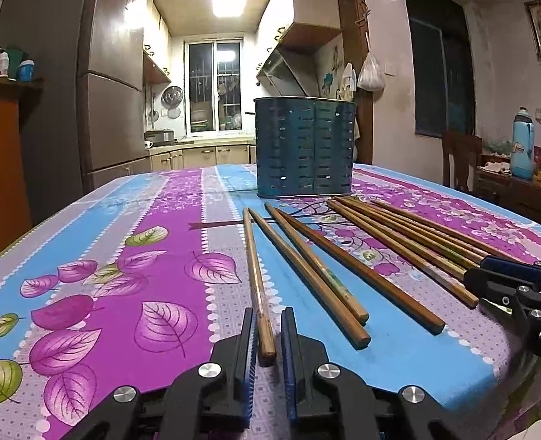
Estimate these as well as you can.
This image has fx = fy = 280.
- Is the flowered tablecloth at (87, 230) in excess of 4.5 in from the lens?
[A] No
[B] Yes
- B
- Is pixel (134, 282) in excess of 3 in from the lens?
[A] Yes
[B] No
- A
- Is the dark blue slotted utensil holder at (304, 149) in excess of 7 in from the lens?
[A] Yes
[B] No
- A
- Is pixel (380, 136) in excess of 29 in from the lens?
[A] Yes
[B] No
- A
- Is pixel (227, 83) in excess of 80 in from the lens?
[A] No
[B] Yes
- B
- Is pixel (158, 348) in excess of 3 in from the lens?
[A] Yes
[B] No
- A
